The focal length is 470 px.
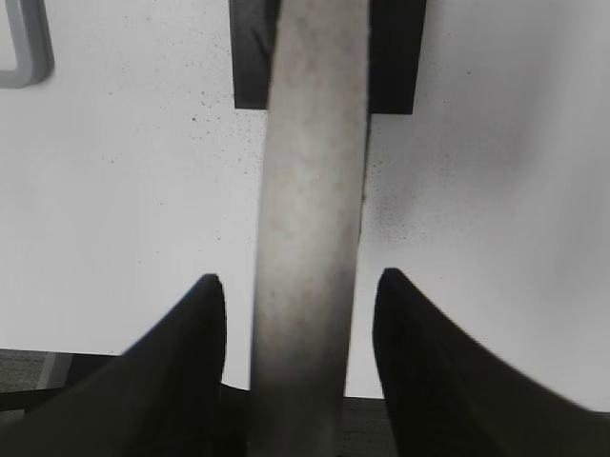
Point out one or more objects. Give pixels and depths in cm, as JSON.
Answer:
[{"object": "handle", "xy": [311, 219], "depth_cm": 7.4}]

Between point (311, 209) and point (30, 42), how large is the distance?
18.2 cm

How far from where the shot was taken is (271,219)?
0.251 feet

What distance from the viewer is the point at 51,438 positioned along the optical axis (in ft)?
0.191

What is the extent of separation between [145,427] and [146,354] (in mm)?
20

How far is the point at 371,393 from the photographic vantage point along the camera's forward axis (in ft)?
0.978

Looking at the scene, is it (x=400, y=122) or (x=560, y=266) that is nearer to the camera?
(x=400, y=122)

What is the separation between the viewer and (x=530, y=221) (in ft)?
0.768

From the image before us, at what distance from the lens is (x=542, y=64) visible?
19.8 centimetres

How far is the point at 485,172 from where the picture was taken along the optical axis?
22.3 centimetres

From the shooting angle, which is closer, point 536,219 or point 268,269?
point 268,269

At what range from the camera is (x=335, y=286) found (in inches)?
3.10

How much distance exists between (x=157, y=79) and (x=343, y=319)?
0.163m

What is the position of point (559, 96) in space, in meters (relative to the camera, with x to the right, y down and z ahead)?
(0.109, -0.049, 0.204)

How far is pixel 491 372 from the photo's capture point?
75 millimetres

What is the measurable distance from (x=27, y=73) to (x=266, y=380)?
7.16 inches

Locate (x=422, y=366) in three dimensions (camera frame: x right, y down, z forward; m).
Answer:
(0.020, 0.027, 0.083)

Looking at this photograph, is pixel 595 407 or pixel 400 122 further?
pixel 595 407
